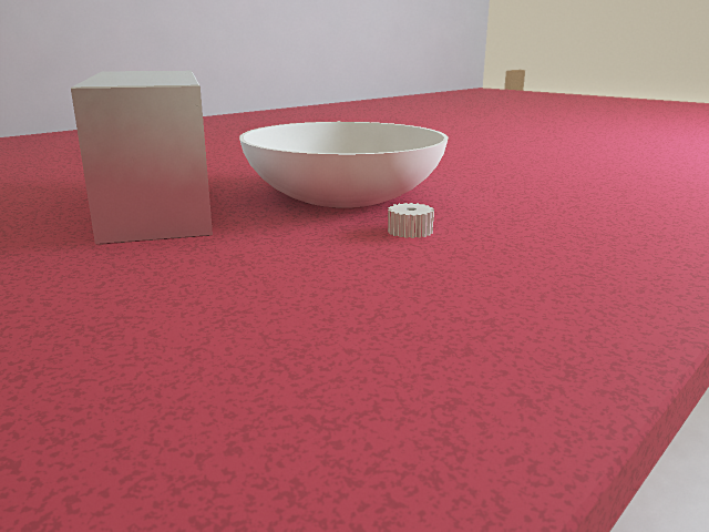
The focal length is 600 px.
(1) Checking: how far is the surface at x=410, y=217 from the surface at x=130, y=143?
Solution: ~18 centimeters
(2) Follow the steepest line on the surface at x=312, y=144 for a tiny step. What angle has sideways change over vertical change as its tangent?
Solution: ~29 deg
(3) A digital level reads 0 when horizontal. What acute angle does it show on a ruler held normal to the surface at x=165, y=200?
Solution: ~0 deg
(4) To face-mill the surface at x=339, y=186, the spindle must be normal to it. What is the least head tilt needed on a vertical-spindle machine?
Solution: ~53 deg
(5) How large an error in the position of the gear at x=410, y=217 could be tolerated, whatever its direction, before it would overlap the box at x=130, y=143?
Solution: ~11 centimeters
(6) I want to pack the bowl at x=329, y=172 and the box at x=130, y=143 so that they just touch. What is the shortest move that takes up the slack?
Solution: ~3 centimeters
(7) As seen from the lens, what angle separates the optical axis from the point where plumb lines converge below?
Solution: ~69 deg
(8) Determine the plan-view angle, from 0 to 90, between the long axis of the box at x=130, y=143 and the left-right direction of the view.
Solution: ~74 deg
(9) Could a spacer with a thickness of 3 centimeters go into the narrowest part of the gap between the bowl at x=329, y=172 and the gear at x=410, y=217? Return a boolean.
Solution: False
